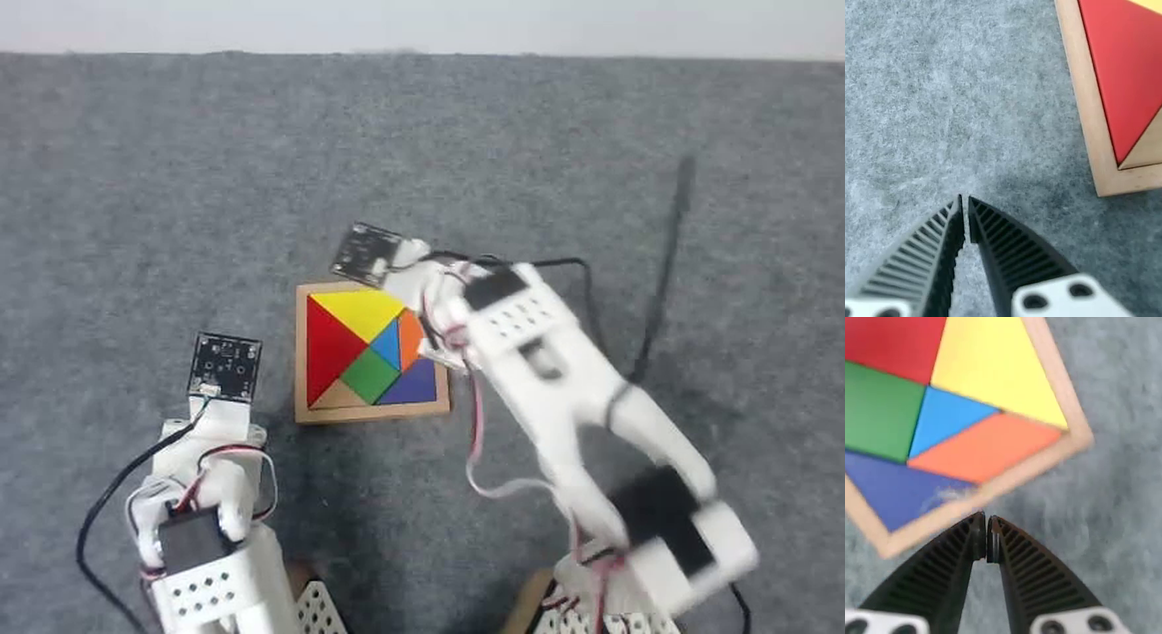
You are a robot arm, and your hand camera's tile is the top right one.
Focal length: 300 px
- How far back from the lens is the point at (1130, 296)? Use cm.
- The distance from the camera to the point at (1130, 296) is 12.4 cm.
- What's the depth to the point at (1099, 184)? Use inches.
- The point at (1099, 184) lies at roughly 5.1 in from the camera.
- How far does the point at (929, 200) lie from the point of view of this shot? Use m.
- Relative to the camera, the point at (929, 200) sits at a depth of 0.152 m.
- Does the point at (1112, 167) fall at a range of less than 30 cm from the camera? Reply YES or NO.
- YES
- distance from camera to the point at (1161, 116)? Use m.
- In camera coordinates, the point at (1161, 116) has a depth of 0.127 m.
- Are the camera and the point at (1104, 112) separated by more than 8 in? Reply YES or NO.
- NO
